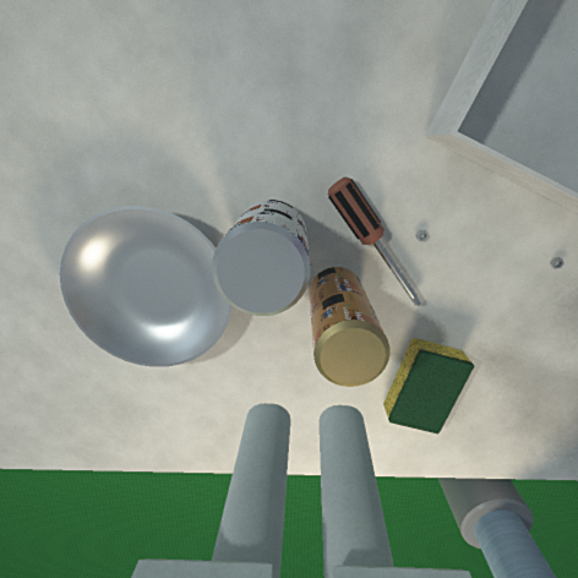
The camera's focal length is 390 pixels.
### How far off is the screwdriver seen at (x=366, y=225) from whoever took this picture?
0.344m

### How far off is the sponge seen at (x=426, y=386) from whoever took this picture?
0.388m

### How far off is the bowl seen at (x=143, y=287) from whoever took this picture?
0.389m

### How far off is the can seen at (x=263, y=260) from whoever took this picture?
0.255m

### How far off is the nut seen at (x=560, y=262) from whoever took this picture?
0.373m

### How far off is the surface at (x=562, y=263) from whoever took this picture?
0.370m

